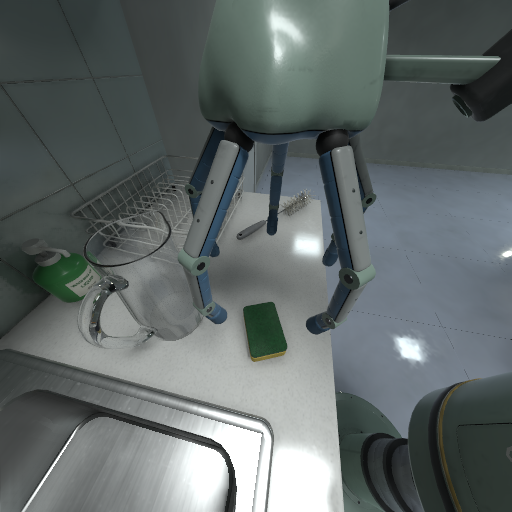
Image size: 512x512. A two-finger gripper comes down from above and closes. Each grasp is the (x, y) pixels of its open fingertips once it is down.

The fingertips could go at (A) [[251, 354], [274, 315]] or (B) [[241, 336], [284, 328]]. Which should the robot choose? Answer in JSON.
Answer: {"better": "B", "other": "too_narrow"}

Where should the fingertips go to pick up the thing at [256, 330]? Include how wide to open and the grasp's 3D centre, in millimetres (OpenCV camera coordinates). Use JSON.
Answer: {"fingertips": [[241, 336], [284, 327]], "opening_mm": 87, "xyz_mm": [14, 147, 356]}

